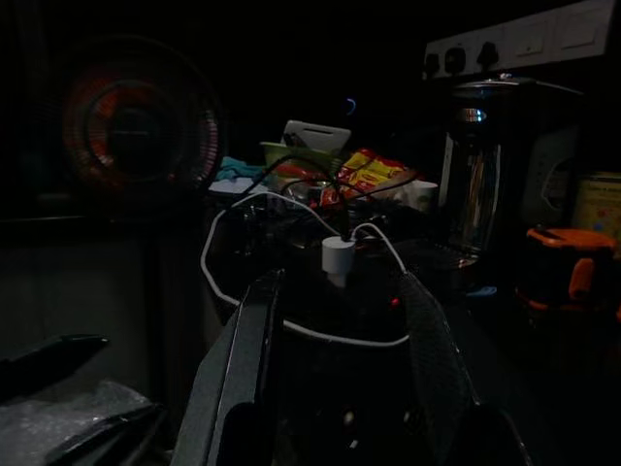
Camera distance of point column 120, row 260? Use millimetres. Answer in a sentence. That's 852 mm.
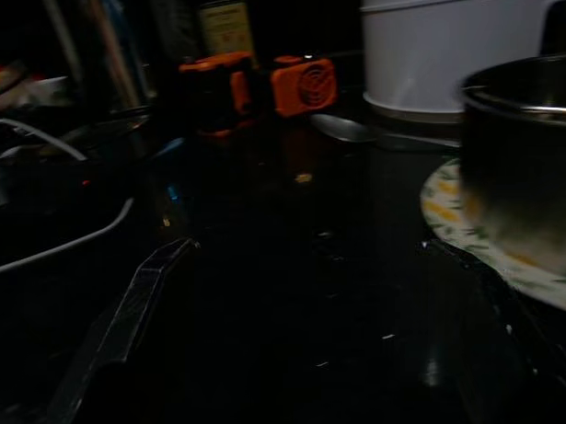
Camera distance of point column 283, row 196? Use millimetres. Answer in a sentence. That's 286 mm.
